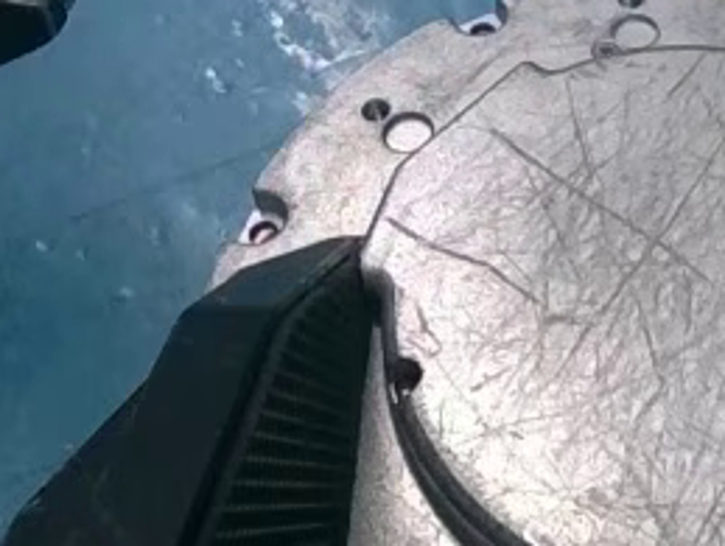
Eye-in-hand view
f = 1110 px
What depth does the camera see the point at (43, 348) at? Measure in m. 0.158 meters.
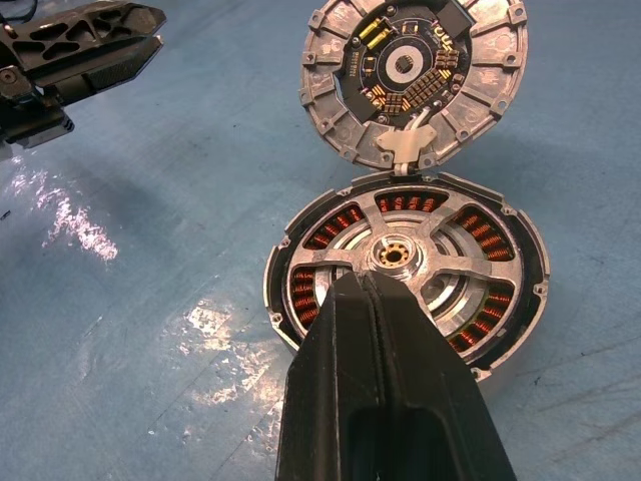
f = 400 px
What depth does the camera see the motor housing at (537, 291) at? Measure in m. 0.121 meters.
